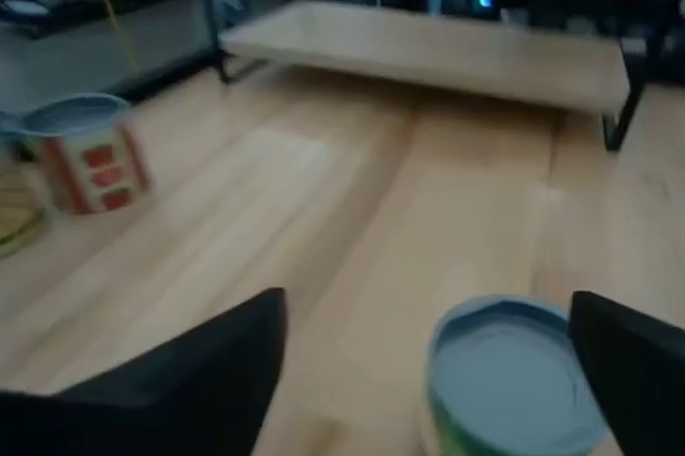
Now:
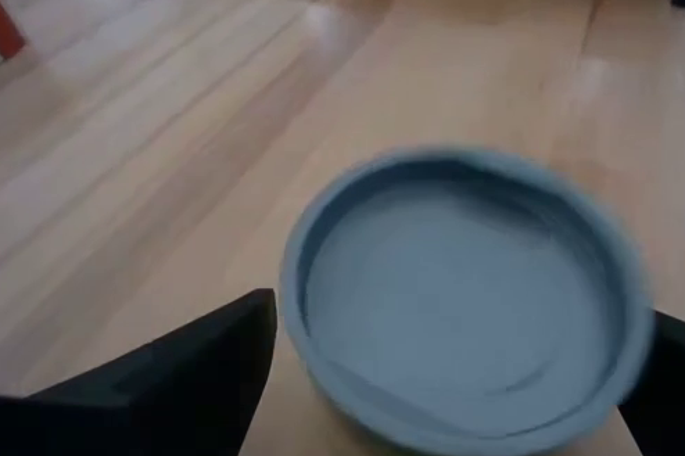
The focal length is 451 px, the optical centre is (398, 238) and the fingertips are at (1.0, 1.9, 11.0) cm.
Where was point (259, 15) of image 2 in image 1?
[314, 162]
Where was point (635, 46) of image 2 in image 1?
[584, 182]
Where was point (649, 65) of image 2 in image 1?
[594, 196]
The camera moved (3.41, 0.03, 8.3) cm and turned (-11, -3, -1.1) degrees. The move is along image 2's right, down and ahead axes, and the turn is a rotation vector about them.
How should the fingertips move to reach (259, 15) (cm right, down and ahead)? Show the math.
Match in image 1: (314, 162)
Lens distortion: small
With the camera's turn undone = (314, 162) rotated by (11, 3, 1.1) degrees = (337, 68)
Disparity in x = 337 - 259 = 78 px
Pixels from centre = 337 - 398 = -61 px
Depth = (focal length · move right - pixels from centre · move ahead) / disparity = (451 · 3.41 - (-61) · 8.3) / 78 = (1537.91 - (-506.3)) / 78 = 2044.21 / 78 = 26.2 cm
Right of the camera = (x - centre x) · depth / focal length = (259 - 398) · 26.2 / 451 = -8.1 cm
Down from the camera = (y - centre y) · depth / focal length = (15 - 238) · 26.2 / 451 = -13.0 cm
From the fingertips = (right, down, depth) - fingertips = (-8.1, -13.0, 26.2) - (1.0, 1.9, 11.0) = (-9.1, -14.9, 15.2) cm
Would closing now pinch that exact spot? no
